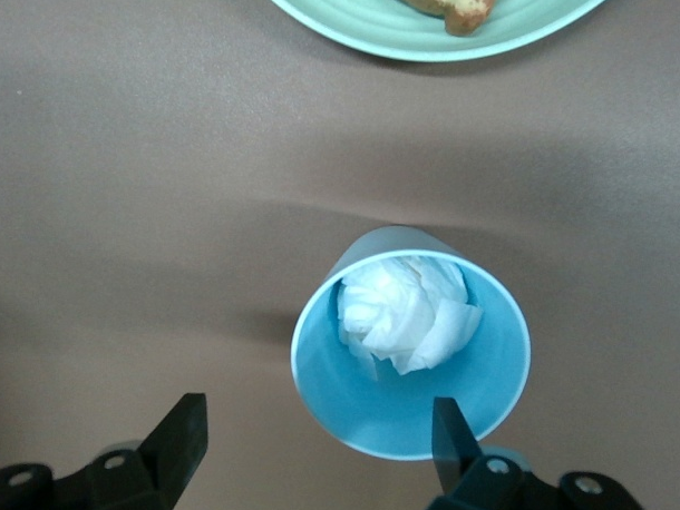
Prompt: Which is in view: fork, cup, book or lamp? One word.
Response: Cup

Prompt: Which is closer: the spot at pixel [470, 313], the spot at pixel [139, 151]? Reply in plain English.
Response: In the depth comparison of the spot at pixel [470, 313] and the spot at pixel [139, 151], the closer one is the spot at pixel [470, 313].

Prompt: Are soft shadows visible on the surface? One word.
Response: Yes

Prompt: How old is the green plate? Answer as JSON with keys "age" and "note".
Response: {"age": null, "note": "can't tell from the photo"}

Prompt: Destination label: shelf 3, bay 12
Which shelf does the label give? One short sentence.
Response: The label gives shelf 3.

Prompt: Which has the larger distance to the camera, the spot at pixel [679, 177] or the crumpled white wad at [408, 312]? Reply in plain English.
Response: Between the spot at pixel [679, 177] and the crumpled white wad at [408, 312], the object deeper in the scene is the spot at pixel [679, 177].

